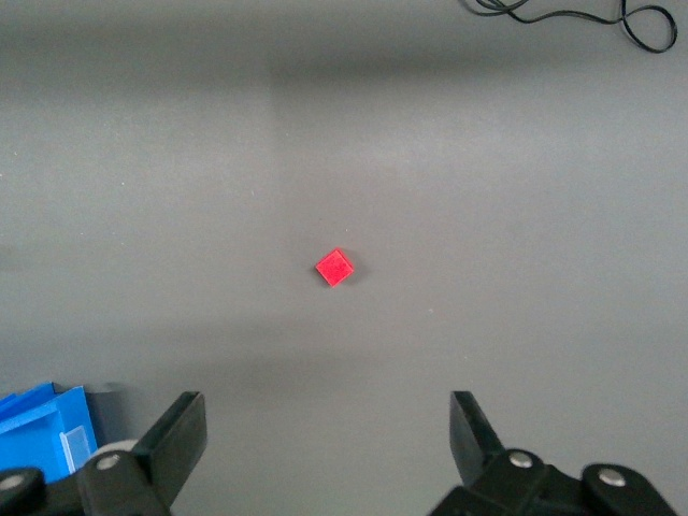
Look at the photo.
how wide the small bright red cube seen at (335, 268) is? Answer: 43 mm
